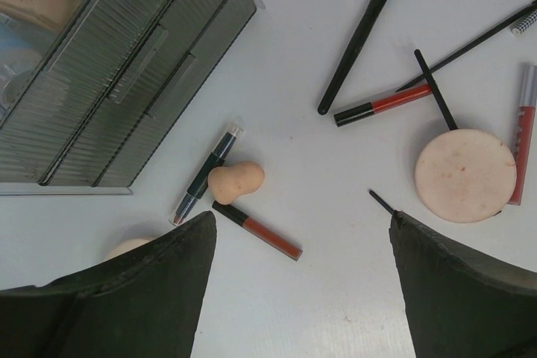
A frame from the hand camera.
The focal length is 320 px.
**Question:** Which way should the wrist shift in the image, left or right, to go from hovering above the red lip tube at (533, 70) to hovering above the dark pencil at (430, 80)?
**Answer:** left

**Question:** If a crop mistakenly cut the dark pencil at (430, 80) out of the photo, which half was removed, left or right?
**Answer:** right

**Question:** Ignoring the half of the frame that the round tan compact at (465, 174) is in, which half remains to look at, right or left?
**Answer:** left

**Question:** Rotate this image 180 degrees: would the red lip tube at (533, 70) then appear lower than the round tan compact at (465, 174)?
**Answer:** yes

